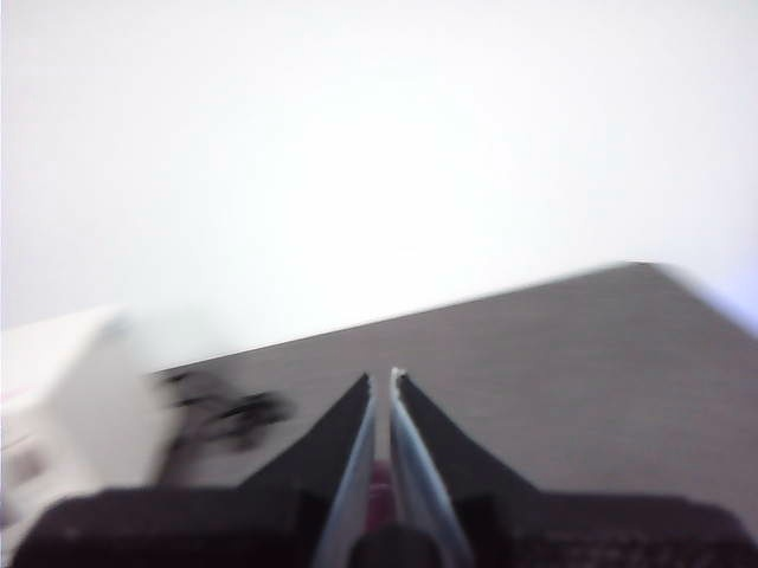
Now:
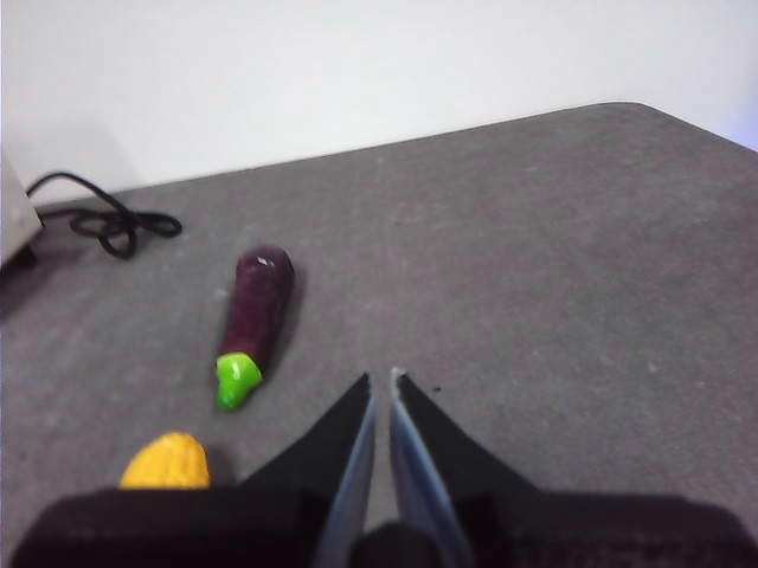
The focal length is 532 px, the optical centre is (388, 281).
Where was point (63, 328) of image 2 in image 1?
hidden
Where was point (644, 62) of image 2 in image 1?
[673, 227]
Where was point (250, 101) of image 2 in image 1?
[331, 282]
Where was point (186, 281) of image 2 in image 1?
hidden
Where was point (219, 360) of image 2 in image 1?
out of view
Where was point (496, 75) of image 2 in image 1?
[540, 247]
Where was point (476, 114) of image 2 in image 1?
[523, 277]
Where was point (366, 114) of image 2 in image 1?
[428, 284]
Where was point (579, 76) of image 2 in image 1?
[614, 242]
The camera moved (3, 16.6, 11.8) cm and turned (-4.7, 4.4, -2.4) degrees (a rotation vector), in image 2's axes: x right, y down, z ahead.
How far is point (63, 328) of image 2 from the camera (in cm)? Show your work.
Match in image 1: hidden, so can't triangulate
Depth by eye ≈ 43.8 cm
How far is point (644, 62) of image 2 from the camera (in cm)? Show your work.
Match in image 1: (673, 227)
Lens distortion: small
With the camera's turn undone = (673, 227) rotated by (4.7, -4.4, 2.4) degrees = (628, 196)
Parallax in y = 196 - 62 = 134 px
Pixels from centre = 196 - 281 = -85 px
Depth = (focal length × move down - pixels from centre × move ahead) / parallax = (532 × 16.6 - (-85) × 11.8) / 134 = (8831.2 - (-1003)) / 134 = 9834.2 / 134 = 73.4 cm
